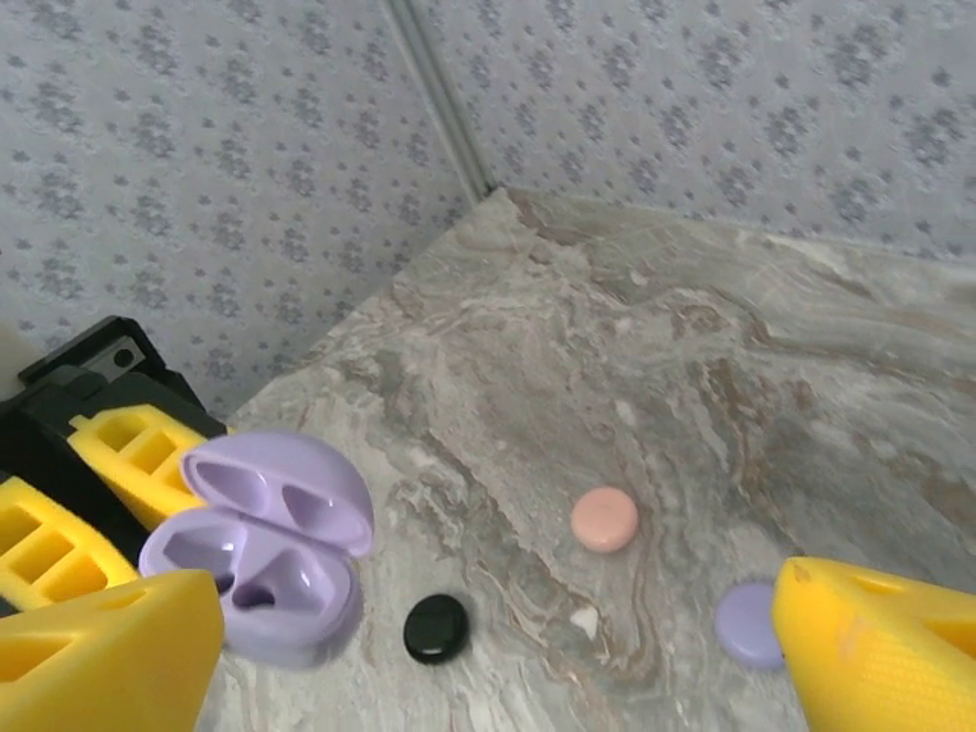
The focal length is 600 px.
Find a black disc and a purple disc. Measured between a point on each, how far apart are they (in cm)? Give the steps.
Black disc: at (438, 626), depth ≈ 42.1 cm
Purple disc: at (748, 622), depth ≈ 34.6 cm
Gap across the image ≈ 19.1 cm
Depth gap = 42.1 - 34.6 = 7.5 cm
Straight-line distance = sqrt(gap across the image^2 + depth gap^2) = sqrt(19.1^2 + 7.5^2) = 20.5 cm
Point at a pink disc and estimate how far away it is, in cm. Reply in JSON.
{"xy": [606, 520], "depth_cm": 42.8}
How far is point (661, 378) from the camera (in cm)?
52.4
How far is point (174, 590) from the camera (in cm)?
8.2
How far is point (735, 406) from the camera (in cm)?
47.4
